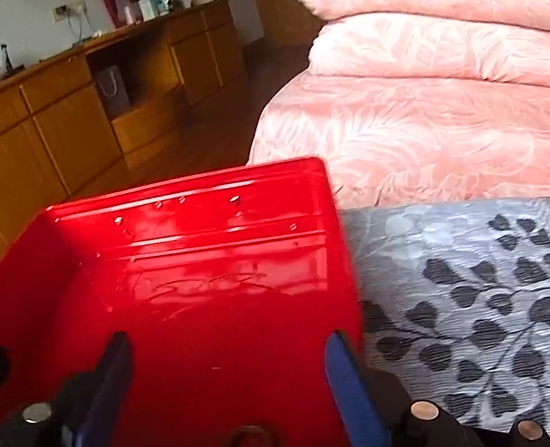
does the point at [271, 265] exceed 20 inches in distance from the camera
no
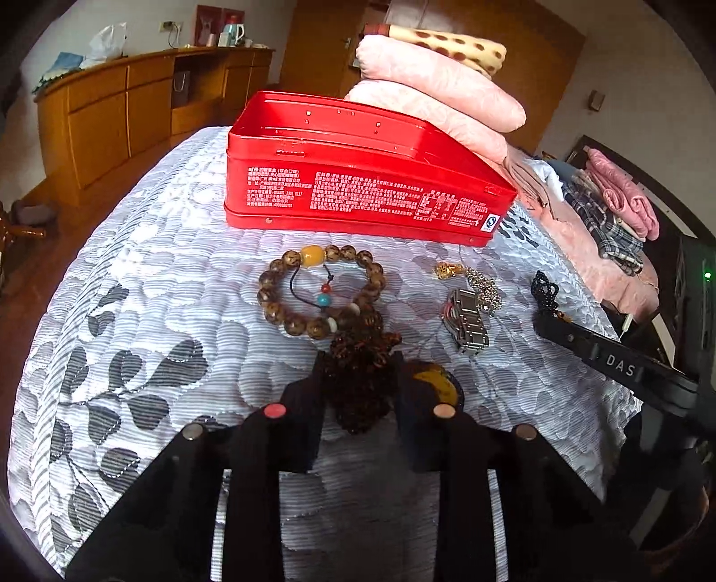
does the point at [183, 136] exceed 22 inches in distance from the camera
yes
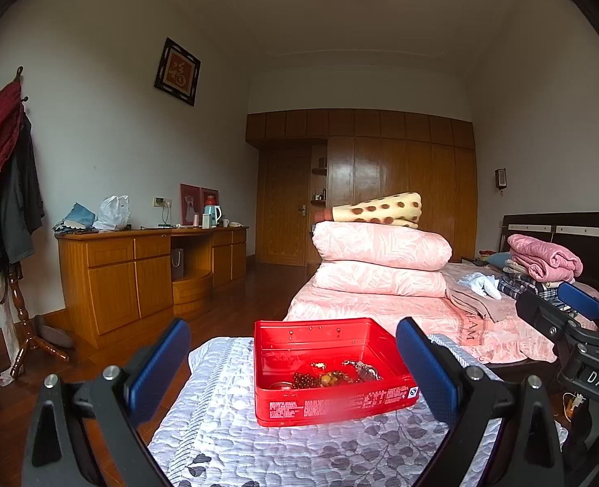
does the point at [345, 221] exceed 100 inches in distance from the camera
no
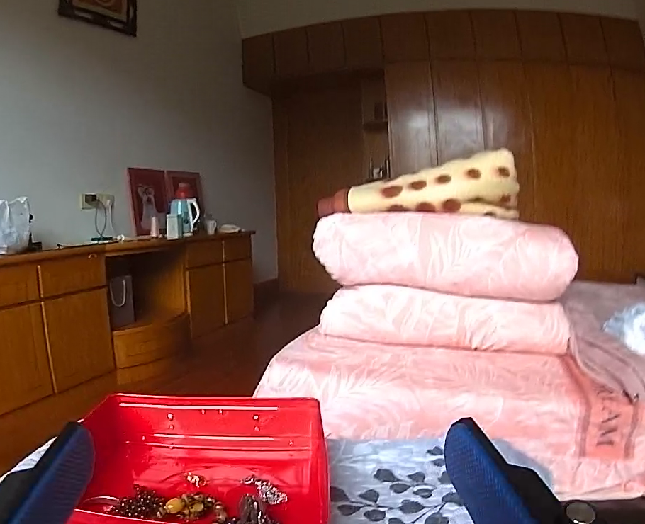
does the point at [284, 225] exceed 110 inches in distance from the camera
yes
